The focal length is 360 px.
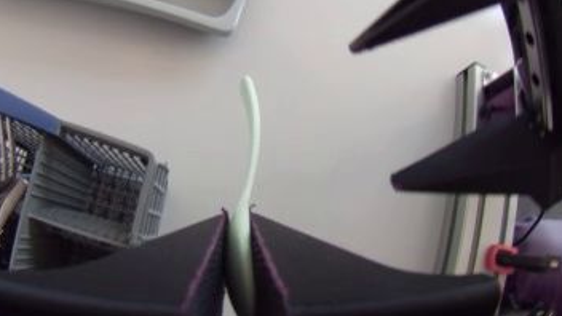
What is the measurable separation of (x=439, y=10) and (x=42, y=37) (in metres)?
0.380

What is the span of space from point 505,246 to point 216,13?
1.293ft

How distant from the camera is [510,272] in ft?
1.036

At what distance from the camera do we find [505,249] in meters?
0.318

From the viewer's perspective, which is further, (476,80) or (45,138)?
(476,80)

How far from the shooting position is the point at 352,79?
373mm

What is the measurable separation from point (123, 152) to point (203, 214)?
115 mm

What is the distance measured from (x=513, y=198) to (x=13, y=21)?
598mm

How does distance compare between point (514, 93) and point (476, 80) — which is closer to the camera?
point (514, 93)

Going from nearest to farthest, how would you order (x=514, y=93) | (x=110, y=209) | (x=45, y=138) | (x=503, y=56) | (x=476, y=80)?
(x=45, y=138) → (x=110, y=209) → (x=514, y=93) → (x=476, y=80) → (x=503, y=56)

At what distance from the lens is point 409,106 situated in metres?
0.382

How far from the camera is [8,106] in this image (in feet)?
0.418

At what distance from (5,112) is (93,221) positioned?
127 mm

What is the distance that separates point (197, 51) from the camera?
13.58 inches

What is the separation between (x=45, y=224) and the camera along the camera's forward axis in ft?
0.625

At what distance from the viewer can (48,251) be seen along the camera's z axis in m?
0.211

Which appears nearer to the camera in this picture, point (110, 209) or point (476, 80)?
point (110, 209)

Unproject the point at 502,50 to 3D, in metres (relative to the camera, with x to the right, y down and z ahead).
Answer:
(0.328, -0.146, 0.441)

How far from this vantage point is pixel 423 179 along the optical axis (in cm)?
15.6

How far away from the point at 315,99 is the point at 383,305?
32.6 centimetres

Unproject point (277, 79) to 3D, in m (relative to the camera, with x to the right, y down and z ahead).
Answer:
(-0.003, -0.079, 0.356)

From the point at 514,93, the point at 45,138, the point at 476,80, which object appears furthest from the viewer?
the point at 476,80

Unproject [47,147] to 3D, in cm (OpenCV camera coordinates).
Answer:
(-14.3, -0.4, 19.0)
